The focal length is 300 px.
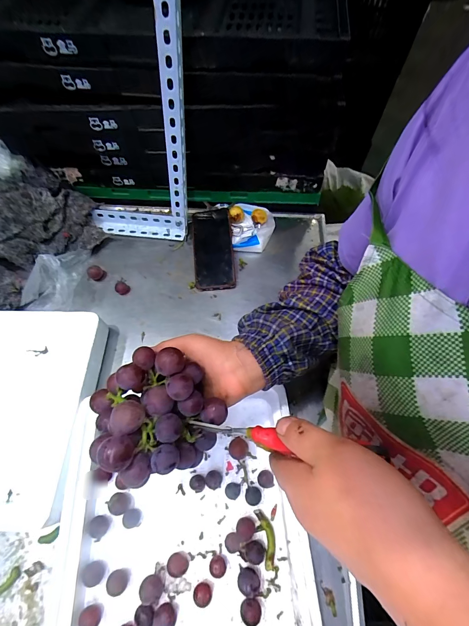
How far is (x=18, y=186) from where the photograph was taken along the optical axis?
1.948 feet

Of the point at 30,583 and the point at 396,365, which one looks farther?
the point at 30,583

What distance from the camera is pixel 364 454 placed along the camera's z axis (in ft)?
0.55

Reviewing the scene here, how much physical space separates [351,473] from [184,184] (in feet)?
1.62

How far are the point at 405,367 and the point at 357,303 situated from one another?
7.2 centimetres

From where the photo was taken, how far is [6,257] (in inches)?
21.35

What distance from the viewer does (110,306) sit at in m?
0.55

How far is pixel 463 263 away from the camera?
7.39 inches

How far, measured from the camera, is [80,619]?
0.34 metres

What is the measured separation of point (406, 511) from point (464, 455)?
3.59 inches

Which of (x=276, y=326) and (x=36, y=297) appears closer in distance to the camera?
(x=276, y=326)

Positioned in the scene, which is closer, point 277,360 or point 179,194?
point 277,360

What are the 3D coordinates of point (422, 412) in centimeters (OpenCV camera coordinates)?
(13.1, 6.9, 20.5)

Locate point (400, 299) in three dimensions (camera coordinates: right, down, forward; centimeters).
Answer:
(12.6, -1.0, 22.4)

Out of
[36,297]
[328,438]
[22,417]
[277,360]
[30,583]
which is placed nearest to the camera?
[328,438]

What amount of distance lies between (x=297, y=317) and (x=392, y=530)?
0.23 m

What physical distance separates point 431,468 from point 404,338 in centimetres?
10.2

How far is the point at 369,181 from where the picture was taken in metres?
0.94

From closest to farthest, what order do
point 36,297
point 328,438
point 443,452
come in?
point 328,438, point 443,452, point 36,297

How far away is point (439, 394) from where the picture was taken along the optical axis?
195 mm

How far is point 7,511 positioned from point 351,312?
1.631 feet

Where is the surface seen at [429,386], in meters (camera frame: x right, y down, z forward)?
(0.132, 0.050, 0.200)

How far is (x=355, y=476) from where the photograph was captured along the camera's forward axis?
159mm
